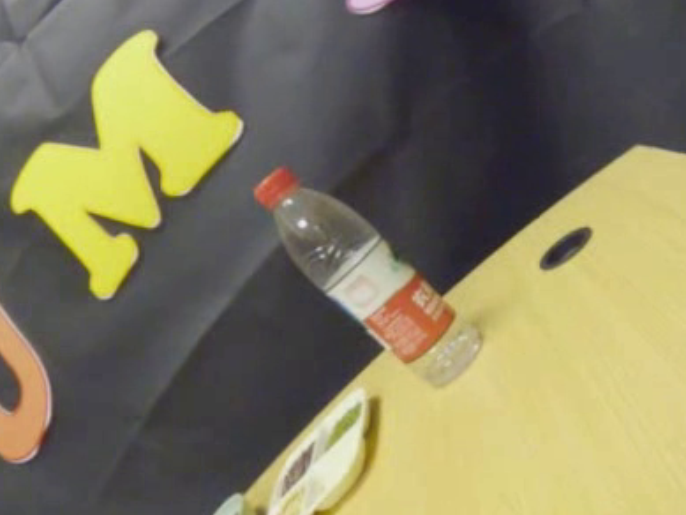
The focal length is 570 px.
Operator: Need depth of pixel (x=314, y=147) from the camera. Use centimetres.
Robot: About 80.0 centimetres.
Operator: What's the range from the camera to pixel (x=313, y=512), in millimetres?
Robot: Depth: 450 millimetres.
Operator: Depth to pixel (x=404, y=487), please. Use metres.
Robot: I'd say 0.364 metres.
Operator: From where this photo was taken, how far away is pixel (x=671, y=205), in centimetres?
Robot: Somewhere near 39.3 centimetres.
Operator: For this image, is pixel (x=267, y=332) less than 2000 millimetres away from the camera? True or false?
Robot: true
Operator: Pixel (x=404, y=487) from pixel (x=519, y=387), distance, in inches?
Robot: It comes to 4.5 inches.
